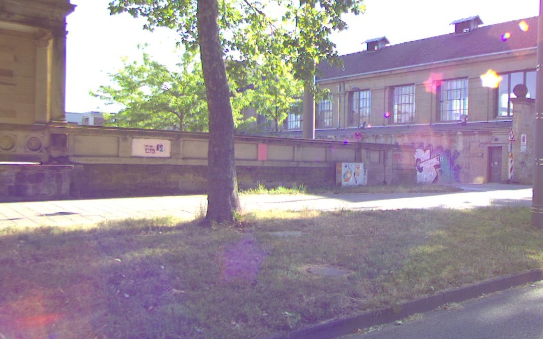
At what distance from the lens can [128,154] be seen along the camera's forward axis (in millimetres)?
14104

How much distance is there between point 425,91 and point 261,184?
2439cm

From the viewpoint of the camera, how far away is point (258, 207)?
439 inches

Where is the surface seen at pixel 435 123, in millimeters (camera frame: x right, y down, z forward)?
(11484, -3106, 35618)

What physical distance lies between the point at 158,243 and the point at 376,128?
3050 centimetres

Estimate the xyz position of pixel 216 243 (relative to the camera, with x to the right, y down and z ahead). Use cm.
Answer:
(-78, 101, 746)

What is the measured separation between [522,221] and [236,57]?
8038mm

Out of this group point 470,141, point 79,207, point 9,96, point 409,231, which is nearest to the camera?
point 409,231

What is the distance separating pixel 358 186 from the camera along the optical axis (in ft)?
57.6

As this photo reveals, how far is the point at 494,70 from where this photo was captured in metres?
32.9

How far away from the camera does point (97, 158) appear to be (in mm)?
13608

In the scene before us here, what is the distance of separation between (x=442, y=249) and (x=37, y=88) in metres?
11.4

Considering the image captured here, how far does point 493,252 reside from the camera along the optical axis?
753cm

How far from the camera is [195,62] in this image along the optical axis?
21.9 m

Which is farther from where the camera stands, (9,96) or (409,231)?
(9,96)

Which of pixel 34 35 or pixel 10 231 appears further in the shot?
pixel 34 35

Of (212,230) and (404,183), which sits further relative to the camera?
(404,183)

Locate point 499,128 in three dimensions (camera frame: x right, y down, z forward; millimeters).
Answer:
(12673, -2174, 28116)

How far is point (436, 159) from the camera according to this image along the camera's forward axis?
104 feet

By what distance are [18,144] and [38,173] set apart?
0.79 metres

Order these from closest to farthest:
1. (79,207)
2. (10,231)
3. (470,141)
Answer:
(10,231), (79,207), (470,141)

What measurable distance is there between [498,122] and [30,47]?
82.6 ft

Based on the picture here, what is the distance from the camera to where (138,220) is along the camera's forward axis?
29.6ft
